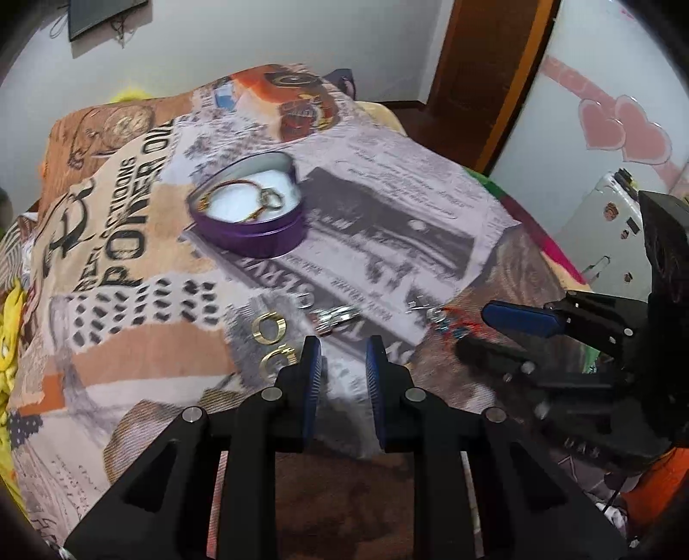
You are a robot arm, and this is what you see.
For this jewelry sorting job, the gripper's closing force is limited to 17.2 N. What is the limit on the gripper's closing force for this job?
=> The gripper's closing force is limited to 17.2 N.
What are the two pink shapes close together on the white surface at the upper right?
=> Hearts
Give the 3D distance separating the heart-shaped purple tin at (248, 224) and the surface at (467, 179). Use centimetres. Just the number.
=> 25.4
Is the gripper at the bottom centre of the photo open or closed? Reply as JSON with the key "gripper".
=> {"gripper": "open"}
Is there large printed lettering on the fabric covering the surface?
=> Yes, there is.
